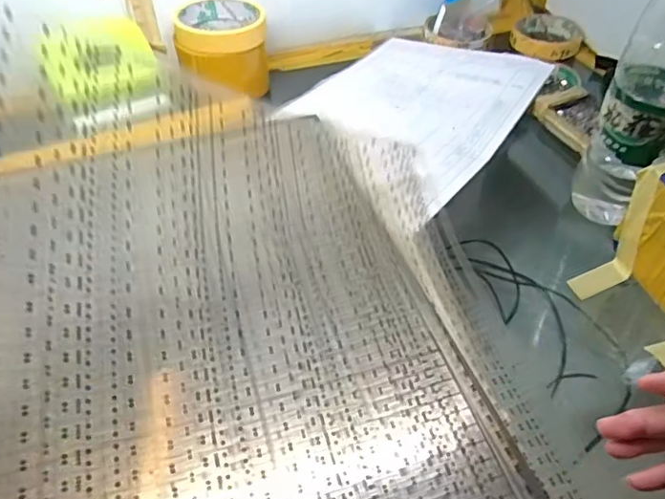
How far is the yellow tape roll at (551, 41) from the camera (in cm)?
70.2
